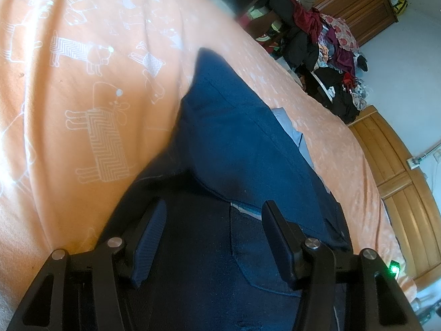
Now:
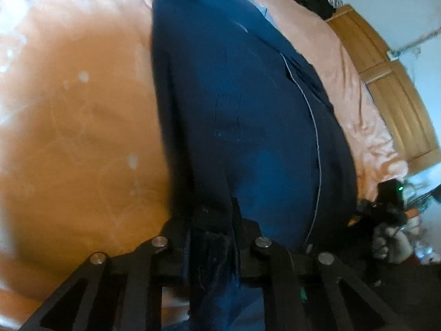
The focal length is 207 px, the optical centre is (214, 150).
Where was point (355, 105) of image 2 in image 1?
[373, 235]
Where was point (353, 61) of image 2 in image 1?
[373, 172]
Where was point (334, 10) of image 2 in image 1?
[358, 113]
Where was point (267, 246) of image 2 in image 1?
on the gripper
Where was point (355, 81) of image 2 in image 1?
[376, 201]
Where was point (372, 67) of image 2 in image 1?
[391, 178]
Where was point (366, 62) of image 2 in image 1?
[386, 172]
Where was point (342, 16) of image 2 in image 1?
[365, 119]
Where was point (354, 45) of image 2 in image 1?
[375, 154]
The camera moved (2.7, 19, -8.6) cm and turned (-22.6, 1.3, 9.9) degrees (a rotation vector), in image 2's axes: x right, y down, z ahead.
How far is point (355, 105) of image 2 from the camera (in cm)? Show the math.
Match in image 1: (373, 235)
Lens distortion: too large to triangulate
Depth: about 82.8 cm
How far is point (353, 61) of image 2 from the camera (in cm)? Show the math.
Match in image 1: (373, 172)
Lens distortion: too large to triangulate
Depth: about 124.6 cm
